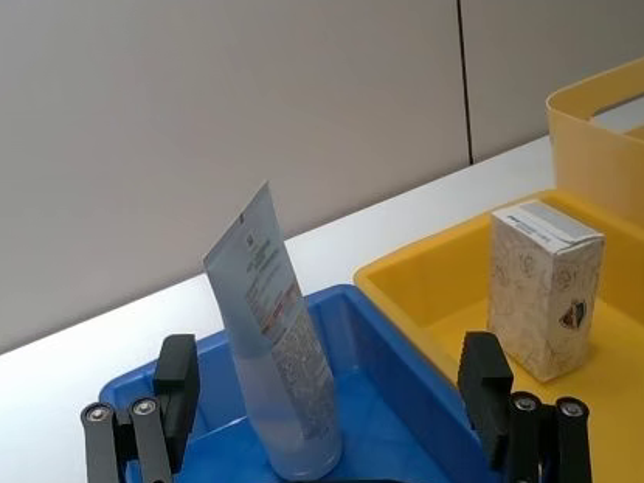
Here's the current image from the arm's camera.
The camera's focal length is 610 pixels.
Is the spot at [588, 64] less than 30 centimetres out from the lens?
no
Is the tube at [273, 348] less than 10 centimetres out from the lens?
no
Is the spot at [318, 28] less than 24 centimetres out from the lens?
no
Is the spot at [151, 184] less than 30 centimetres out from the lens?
no
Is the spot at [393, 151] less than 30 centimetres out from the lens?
no
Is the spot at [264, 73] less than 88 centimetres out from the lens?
yes
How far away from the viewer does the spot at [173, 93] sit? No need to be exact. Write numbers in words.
forty-seven centimetres
